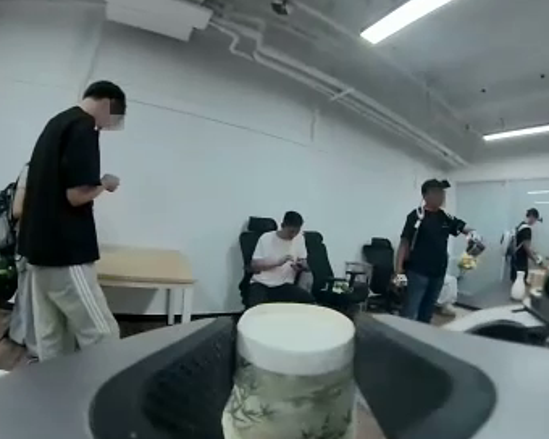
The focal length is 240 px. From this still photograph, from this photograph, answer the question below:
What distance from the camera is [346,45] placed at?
2547 mm

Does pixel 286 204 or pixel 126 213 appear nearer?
pixel 126 213

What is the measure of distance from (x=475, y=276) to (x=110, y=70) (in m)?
6.771

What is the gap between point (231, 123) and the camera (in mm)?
2562

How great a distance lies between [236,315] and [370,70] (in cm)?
388.1

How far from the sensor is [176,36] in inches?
78.70

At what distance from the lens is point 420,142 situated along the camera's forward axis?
3.600 meters

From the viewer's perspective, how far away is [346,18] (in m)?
2.336

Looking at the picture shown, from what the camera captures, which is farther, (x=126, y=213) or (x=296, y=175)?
(x=296, y=175)

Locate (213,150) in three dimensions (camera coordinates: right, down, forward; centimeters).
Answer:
(-65.0, -72.5, 250.1)

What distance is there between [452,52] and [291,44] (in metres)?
2.314

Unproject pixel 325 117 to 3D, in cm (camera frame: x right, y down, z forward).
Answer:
(69.9, -141.8, 314.6)

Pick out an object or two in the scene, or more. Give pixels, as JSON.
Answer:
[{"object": "cup", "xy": [294, 410]}]

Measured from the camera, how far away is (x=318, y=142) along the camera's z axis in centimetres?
311.6

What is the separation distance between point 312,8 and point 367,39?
56.5cm

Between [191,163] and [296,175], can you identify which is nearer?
[191,163]

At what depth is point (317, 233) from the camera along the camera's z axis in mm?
3112

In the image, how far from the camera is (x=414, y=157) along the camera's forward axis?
13.763 feet
